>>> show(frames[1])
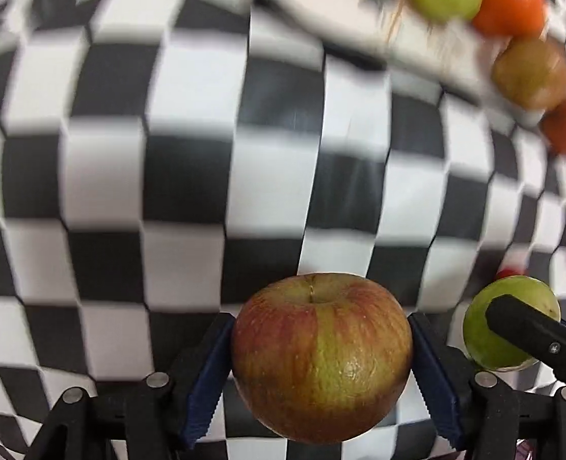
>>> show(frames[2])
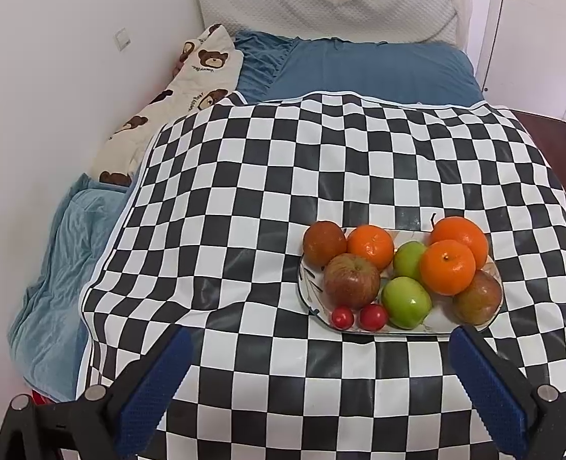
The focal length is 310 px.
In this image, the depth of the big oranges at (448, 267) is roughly 295 mm.
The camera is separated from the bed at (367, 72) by 1262 mm.
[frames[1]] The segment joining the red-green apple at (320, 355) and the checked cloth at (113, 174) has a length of 124 mm.
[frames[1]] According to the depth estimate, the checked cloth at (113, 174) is 135 mm from the camera.
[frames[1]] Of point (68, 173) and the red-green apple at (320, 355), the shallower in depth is the red-green apple at (320, 355).
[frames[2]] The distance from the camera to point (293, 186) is 449 mm.
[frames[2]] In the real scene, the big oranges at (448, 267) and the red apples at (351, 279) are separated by 106 mm, point to point.
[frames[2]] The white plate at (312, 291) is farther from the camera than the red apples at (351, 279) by 51 mm.
